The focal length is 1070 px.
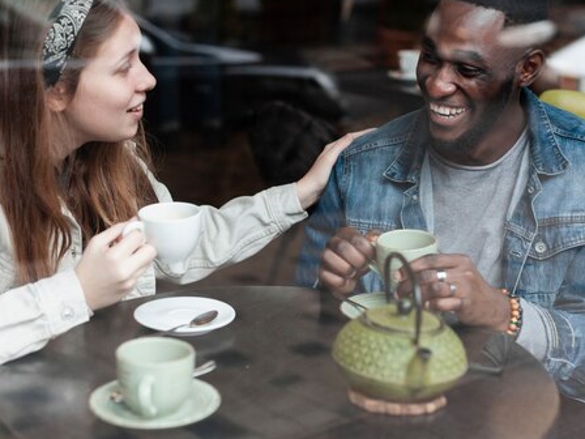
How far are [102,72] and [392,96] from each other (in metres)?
0.73

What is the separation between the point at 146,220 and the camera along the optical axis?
169cm

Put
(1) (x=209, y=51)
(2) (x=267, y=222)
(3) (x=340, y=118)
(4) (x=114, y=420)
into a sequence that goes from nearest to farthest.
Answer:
(4) (x=114, y=420) < (2) (x=267, y=222) < (3) (x=340, y=118) < (1) (x=209, y=51)

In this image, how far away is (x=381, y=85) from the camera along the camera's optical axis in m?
2.61

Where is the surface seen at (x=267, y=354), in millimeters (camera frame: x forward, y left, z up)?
(1699, 41, -215)

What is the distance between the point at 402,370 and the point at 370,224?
74 cm

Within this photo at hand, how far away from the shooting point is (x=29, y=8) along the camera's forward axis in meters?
1.94

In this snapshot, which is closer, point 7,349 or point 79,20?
point 7,349

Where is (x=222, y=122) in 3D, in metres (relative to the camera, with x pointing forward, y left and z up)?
(3.49, 0.23, 0.32)

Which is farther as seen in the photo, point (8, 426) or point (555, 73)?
point (555, 73)

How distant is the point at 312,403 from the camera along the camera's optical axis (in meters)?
1.53

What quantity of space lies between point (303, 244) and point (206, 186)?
50 cm

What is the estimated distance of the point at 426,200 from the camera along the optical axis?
2095 mm

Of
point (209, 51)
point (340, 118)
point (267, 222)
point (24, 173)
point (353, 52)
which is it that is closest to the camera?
point (24, 173)

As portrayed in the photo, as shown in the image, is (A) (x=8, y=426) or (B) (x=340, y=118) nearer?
(A) (x=8, y=426)

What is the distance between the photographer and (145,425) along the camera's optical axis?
4.52 feet

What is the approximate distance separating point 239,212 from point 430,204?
419 mm

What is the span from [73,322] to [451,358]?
0.58 m

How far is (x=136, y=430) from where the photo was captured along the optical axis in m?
1.39

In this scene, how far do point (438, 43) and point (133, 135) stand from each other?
0.62 metres

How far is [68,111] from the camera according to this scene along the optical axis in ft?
6.41

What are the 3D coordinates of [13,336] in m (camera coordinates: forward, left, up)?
(1.61, 0.42, -0.18)

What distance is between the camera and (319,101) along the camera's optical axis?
2946mm
